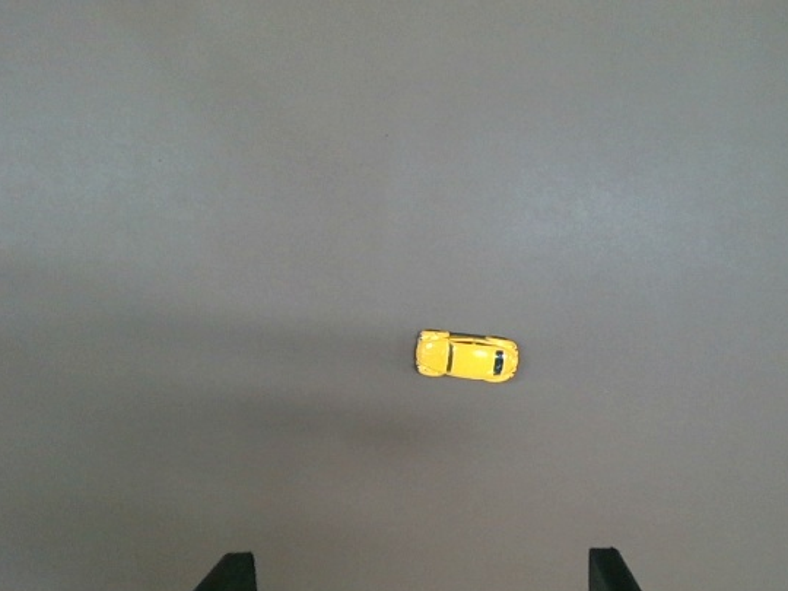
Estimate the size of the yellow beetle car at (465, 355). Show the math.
Actual size ≈ 10.5 cm
Opposite edges: (416, 351), (519, 361)
Size in the image = sqrt((519 - 416)^2 + (361 - 351)^2) = 103 px
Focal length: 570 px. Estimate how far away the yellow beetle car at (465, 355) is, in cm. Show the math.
Depth = focal length * actual size / size in the image = 570 * 10.5 / 103 = 58.1 cm
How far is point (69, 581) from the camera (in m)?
0.677
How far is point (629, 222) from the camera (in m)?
0.575
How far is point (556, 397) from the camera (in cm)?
60.8
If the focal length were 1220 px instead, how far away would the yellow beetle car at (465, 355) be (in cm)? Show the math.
Depth = focal length * actual size / size in the image = 1220 * 10.5 / 103 = 124.4 cm
